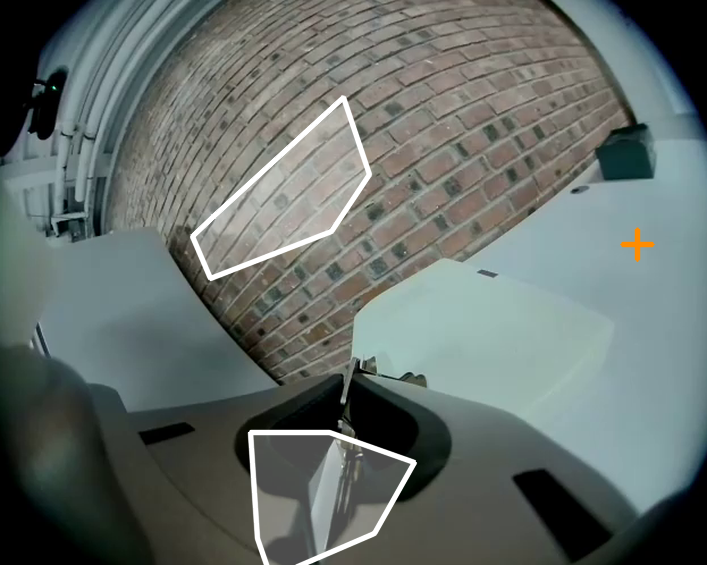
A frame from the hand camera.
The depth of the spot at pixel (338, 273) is 46.1 centimeters.
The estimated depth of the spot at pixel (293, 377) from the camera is 62.4 centimeters.
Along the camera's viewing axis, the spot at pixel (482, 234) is 37.7 centimeters out.
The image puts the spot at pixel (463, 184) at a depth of 34.7 centimeters.
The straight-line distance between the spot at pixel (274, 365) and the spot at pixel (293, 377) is 9.2 centimeters.
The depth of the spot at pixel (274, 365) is 61.8 centimeters.
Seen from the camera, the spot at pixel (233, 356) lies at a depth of 47.3 centimeters.
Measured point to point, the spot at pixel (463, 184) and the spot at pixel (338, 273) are 39.2 centimeters apart.
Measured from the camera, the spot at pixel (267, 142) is 36.3 centimeters away.
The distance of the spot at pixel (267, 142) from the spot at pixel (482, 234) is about 61.6 centimeters.
